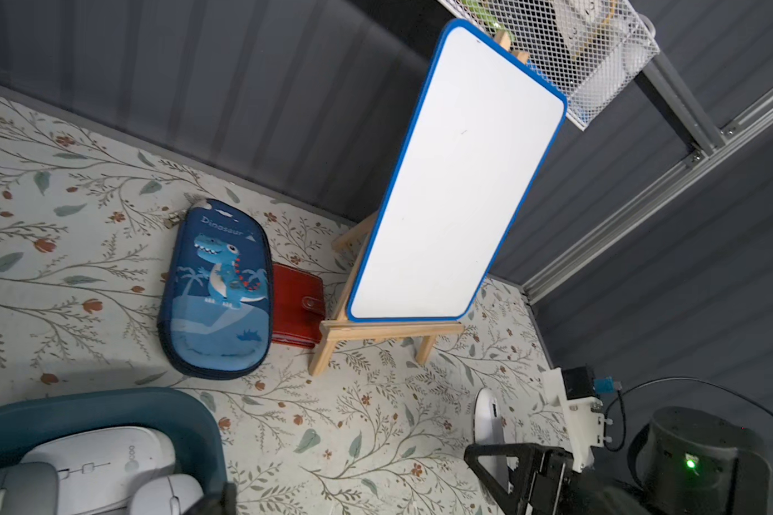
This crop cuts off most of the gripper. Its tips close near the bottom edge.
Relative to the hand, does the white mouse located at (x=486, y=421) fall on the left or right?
Right
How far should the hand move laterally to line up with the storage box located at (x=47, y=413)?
Left by 253 millimeters
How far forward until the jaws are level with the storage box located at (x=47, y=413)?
Approx. 138 millimeters
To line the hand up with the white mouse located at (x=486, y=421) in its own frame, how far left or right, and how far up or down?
Right by 83 millimeters, then down by 196 millimeters
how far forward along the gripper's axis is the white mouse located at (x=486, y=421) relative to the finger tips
Approx. 231 millimeters
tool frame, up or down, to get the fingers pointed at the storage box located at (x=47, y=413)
Down
